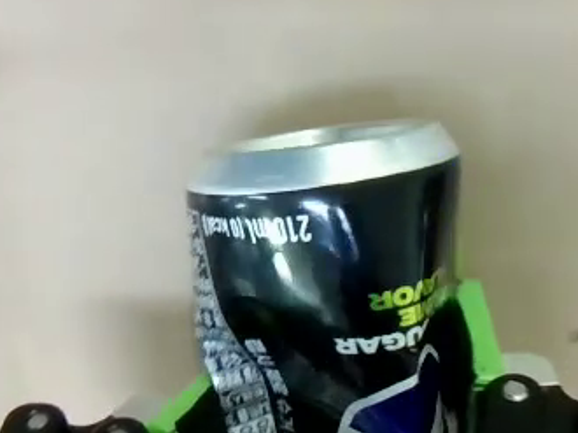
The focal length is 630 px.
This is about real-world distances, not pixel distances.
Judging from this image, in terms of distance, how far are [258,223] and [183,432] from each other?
0.041 metres

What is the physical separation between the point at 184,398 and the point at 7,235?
7.7 centimetres

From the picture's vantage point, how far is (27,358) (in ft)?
0.559

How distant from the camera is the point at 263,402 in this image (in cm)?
11.2

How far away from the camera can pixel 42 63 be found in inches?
5.92

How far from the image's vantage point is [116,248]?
16.0cm

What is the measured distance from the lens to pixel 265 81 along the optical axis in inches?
5.81

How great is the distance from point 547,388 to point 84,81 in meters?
0.124

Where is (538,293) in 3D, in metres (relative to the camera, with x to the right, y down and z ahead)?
(0.064, 0.020, 0.155)

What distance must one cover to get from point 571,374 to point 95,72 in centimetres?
14.7

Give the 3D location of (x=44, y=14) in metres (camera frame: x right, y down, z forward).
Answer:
(-0.062, -0.050, 0.148)

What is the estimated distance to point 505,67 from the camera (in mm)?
142

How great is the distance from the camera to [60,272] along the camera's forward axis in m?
0.163

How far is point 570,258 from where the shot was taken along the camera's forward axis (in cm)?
15.2

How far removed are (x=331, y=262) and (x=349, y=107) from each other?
0.056 m

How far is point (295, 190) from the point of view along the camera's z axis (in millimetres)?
101

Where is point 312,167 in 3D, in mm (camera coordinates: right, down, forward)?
(4, -8, 102)

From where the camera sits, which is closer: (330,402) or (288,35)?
(330,402)

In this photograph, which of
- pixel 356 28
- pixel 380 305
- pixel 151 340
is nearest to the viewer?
pixel 380 305

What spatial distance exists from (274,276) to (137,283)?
0.068 metres

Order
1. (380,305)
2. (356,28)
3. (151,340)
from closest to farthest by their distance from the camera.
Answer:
(380,305), (356,28), (151,340)

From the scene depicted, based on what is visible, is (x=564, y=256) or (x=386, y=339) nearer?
(x=386, y=339)

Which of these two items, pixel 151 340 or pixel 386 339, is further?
pixel 151 340
